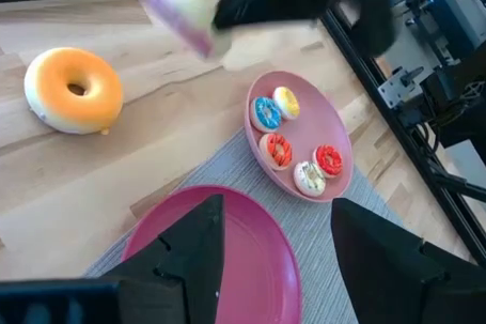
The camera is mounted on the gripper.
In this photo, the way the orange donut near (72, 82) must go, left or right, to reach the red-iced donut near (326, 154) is right.
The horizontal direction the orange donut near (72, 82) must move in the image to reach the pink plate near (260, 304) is right.
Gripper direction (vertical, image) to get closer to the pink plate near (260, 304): down.
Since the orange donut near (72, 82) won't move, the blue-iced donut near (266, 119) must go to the left in the image to meet it.
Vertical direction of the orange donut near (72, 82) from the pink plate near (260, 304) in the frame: up
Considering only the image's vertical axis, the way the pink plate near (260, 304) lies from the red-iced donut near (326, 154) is down.
